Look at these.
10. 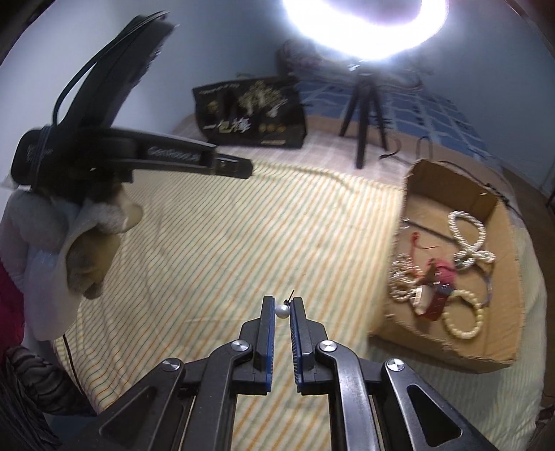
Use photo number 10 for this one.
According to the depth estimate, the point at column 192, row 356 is 18.6 cm from the camera.
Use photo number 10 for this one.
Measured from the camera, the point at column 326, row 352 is 6.8 cm away.
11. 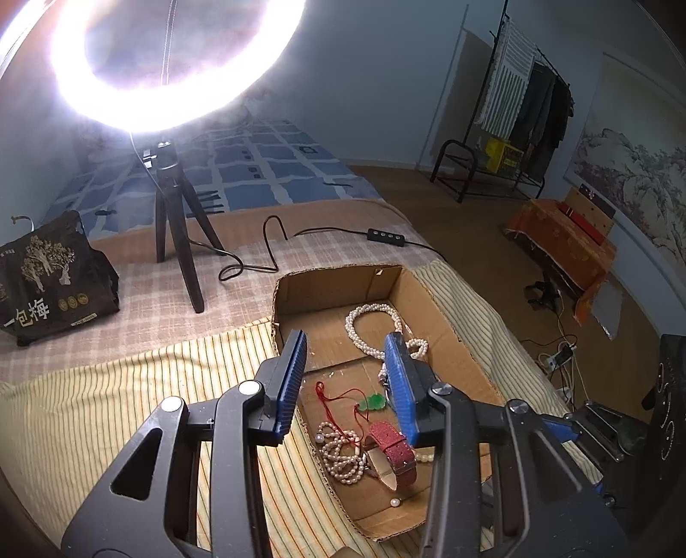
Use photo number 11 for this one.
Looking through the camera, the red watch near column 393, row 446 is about 16.2 cm away.
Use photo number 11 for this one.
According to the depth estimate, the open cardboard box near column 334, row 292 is 31.5 cm from the camera.
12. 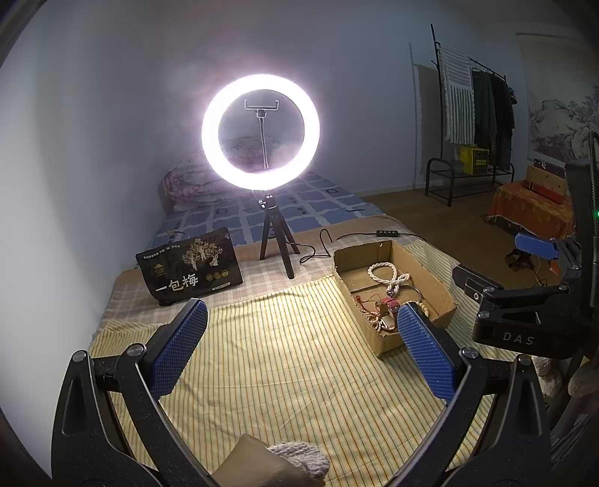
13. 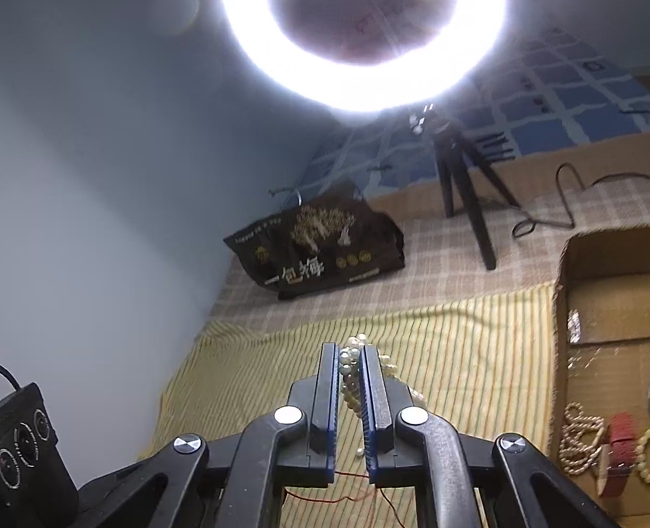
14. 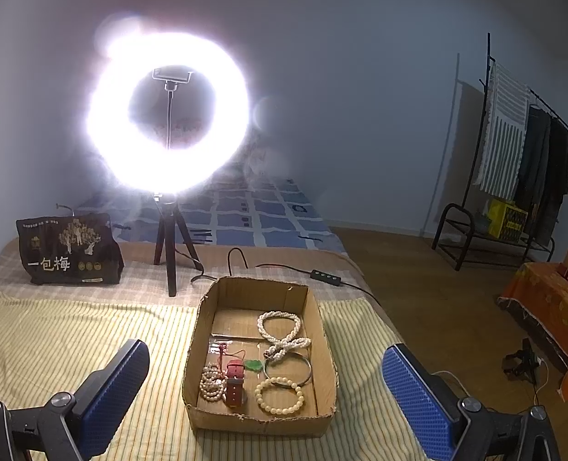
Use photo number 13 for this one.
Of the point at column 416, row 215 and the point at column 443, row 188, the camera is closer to the point at column 443, row 188.
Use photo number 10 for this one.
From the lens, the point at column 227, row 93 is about 38.8 cm away.
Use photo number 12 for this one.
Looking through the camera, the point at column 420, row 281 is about 43.9 cm away.
